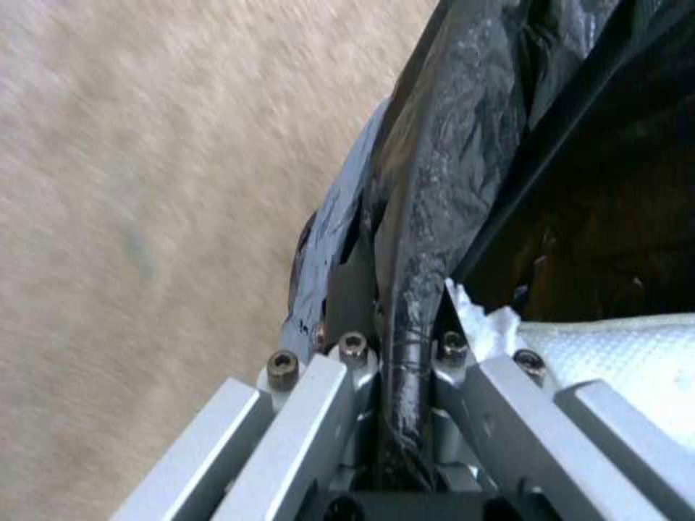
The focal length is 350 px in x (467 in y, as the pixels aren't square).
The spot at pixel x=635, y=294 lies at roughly 0.189 metres from the camera.
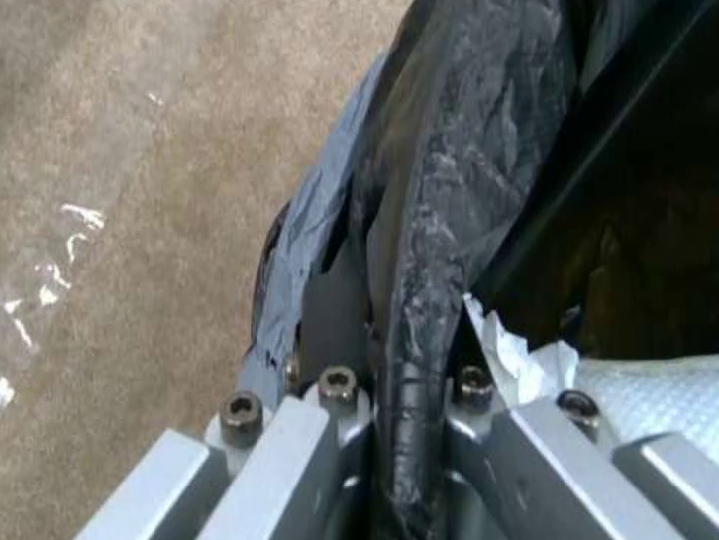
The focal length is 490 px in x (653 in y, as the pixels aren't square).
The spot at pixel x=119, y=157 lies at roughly 0.456 metres from the camera.
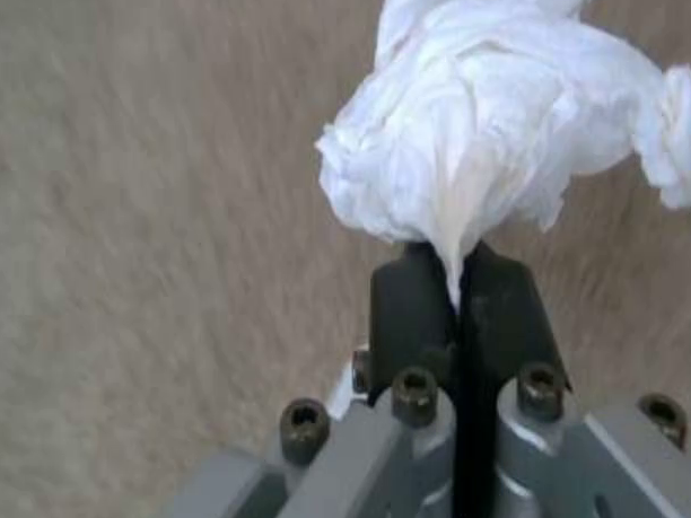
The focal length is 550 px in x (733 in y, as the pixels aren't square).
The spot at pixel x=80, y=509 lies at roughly 0.215 metres from the camera.
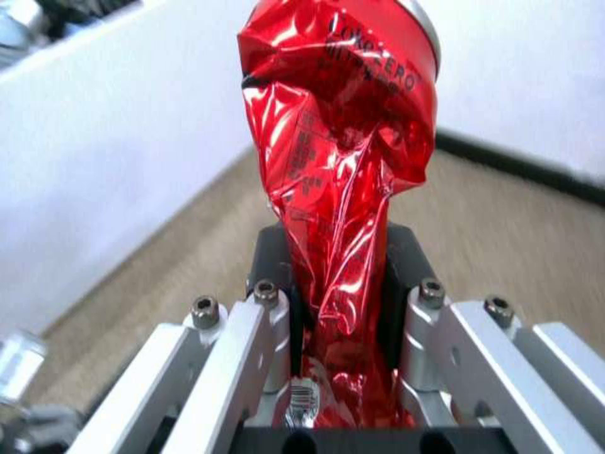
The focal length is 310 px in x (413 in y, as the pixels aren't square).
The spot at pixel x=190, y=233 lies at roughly 0.903 metres from the camera.
